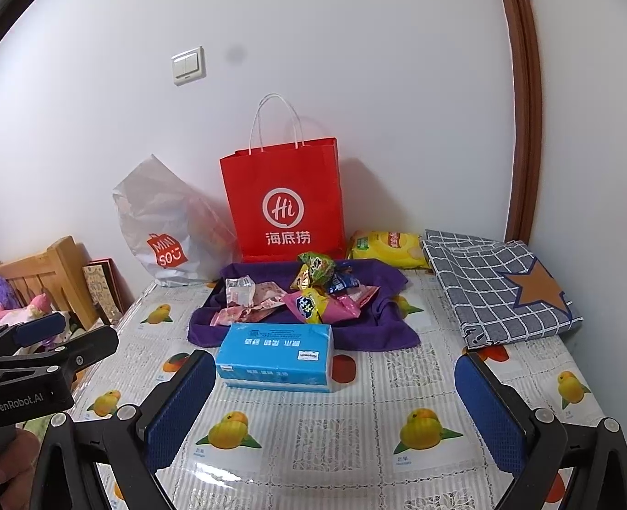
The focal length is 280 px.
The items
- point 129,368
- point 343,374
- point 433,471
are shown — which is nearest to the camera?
point 433,471

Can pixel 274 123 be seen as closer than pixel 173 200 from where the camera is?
No

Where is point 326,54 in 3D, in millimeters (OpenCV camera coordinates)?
(18, -446, 513)

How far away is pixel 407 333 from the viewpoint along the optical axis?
0.414 meters

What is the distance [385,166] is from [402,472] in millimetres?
596

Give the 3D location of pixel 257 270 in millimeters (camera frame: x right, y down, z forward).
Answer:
(-124, 34, 617)

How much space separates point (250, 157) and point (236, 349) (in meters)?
0.348

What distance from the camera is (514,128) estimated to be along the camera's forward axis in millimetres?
521

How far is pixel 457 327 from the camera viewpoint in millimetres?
424

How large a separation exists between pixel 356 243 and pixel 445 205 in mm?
254

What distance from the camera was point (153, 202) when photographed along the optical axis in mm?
505

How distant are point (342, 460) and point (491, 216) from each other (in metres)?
0.672

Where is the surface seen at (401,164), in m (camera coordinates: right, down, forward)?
(0.201, -0.213, 0.614)

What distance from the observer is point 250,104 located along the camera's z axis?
1.902 feet

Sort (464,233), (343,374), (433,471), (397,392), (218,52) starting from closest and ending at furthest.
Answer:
(433,471) → (397,392) → (343,374) → (218,52) → (464,233)

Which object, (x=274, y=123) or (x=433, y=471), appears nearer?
(x=433, y=471)

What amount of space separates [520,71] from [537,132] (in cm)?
15.8

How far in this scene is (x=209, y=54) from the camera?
0.523m

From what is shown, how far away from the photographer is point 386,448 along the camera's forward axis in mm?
264

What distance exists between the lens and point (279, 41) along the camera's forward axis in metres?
0.504

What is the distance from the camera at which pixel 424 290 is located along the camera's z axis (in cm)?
52.0

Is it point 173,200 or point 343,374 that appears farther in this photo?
point 173,200

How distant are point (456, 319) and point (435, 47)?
0.593 metres
